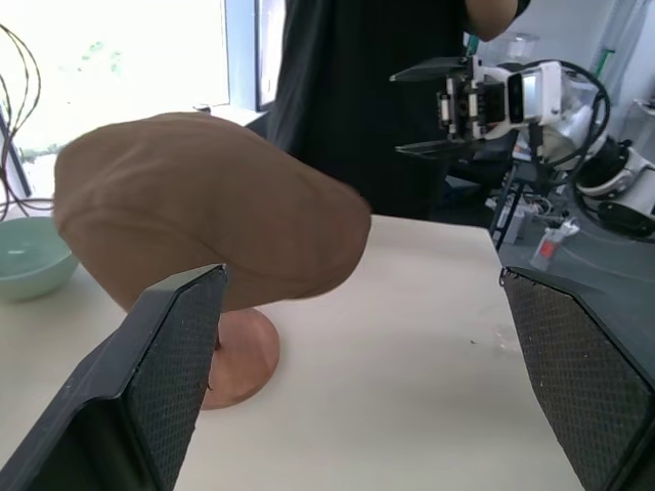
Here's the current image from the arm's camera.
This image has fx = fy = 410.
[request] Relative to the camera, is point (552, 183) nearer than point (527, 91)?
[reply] no
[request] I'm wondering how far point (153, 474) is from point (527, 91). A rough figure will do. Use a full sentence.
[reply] The straight-line distance between point (527, 91) and point (153, 474) is 424 millimetres.
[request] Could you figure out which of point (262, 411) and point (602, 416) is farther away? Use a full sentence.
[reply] Of point (262, 411) and point (602, 416), the more distant from the viewpoint is point (262, 411).
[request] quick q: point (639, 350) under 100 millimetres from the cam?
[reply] yes
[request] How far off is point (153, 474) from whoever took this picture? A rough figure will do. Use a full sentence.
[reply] Point (153, 474) is at a depth of 64 millimetres.
